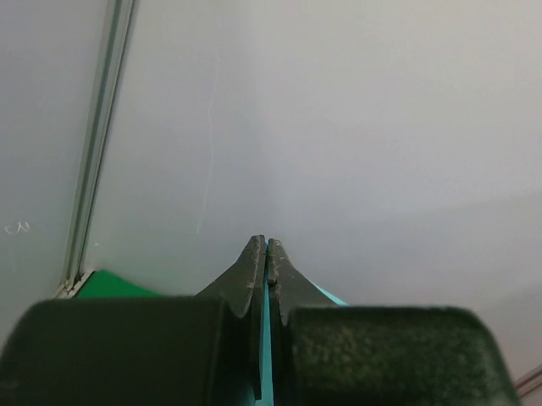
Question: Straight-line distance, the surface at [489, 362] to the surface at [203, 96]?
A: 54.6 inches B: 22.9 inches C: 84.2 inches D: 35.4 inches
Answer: B

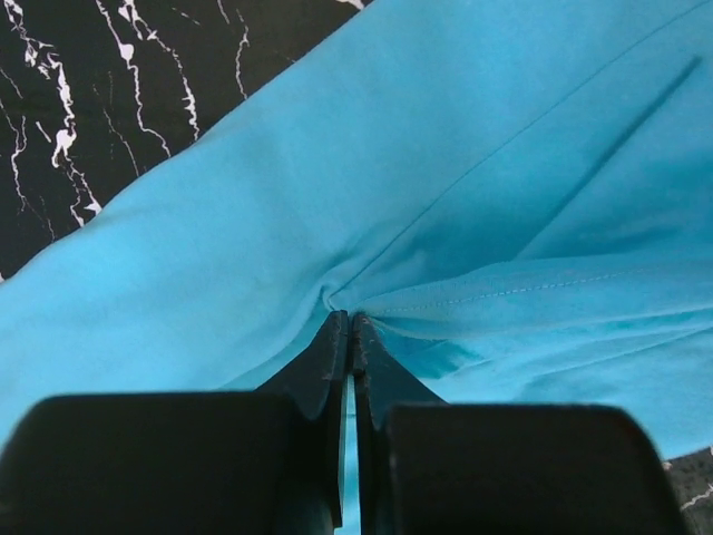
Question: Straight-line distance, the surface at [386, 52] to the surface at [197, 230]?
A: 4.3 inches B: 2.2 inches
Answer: A

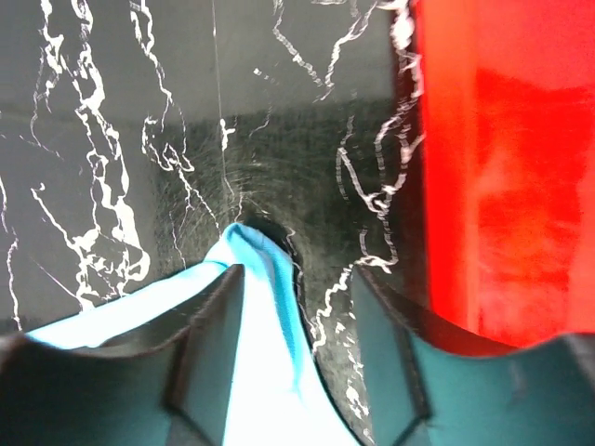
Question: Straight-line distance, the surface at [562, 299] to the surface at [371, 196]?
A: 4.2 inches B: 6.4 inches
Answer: A

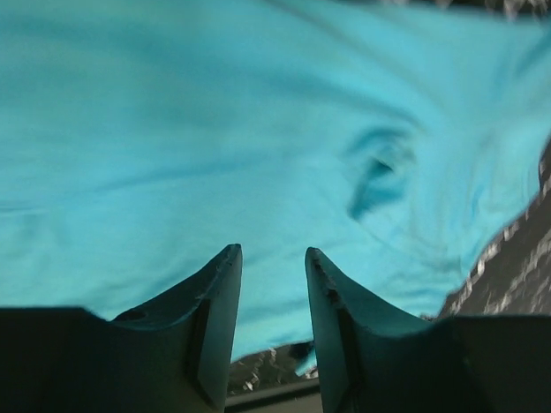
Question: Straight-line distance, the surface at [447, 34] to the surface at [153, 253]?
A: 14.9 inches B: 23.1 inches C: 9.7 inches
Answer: C

